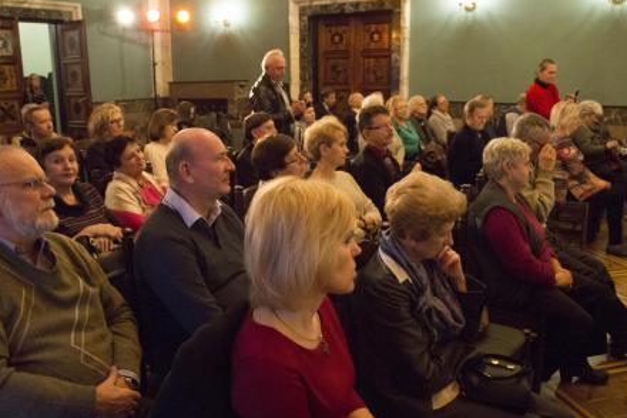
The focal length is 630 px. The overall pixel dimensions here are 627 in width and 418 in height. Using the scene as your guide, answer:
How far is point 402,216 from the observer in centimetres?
191

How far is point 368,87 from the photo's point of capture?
35.1 ft

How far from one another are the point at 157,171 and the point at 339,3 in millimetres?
7070

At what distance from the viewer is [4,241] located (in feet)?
5.61

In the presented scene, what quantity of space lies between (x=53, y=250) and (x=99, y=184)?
7.16 feet

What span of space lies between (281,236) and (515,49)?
28.7 ft

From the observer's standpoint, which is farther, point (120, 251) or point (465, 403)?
point (120, 251)

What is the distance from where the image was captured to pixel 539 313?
281 cm

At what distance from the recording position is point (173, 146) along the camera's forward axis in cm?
230

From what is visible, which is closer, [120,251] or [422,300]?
[422,300]

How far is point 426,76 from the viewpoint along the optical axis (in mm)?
9946

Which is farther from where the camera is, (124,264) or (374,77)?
(374,77)

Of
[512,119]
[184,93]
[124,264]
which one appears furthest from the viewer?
[184,93]

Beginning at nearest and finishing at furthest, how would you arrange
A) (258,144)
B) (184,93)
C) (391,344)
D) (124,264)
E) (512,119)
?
1. (391,344)
2. (124,264)
3. (258,144)
4. (512,119)
5. (184,93)

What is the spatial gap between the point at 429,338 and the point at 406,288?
0.60 ft

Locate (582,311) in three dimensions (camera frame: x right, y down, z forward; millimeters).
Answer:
(1179, 452, 2783)

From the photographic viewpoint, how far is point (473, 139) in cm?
530

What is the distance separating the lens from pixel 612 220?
17.9 feet

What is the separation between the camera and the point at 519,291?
2.79m

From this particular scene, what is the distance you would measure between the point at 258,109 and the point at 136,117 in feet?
20.6

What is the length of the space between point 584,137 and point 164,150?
3561 mm

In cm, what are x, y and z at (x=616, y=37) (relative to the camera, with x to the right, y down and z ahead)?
(400, -226, 851)

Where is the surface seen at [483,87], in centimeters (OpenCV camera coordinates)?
(254, -180, 950)
